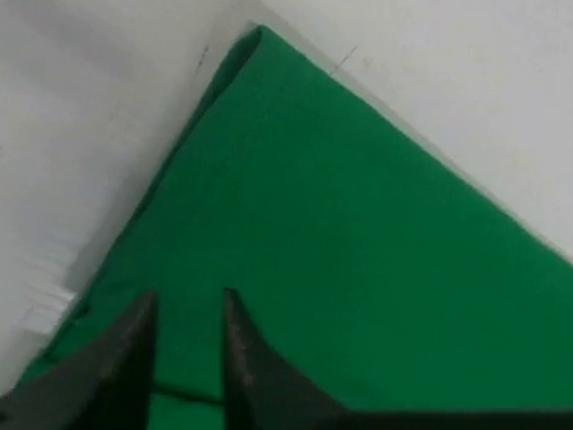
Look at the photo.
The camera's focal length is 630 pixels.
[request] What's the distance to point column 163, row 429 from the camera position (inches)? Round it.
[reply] about 9 in
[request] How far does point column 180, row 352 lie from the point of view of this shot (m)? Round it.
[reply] about 0.22 m
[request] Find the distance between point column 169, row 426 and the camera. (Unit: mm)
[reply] about 236 mm
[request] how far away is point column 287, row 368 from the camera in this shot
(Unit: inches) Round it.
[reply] about 4 in
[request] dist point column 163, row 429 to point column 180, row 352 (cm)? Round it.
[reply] about 4 cm
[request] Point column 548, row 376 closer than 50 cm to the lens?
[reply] yes
